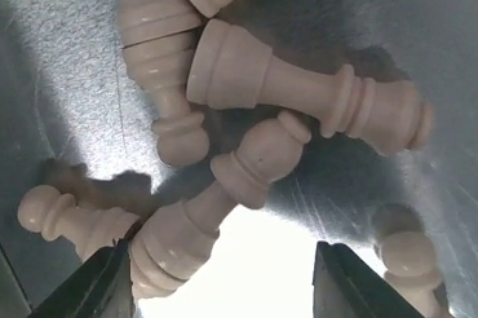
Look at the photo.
How far does the camera sit from the pawn at (x=407, y=264)?

About 10.5 centimeters from the camera.

Is the gripper pointing at the pawn at (x=407, y=264) tightly enough, meaning within 2 centimeters? Reply YES or NO.

NO.

How far are the gripper fingertips from the pale bishop at (x=213, y=212)?

Around 1.6 centimeters, I'd say.

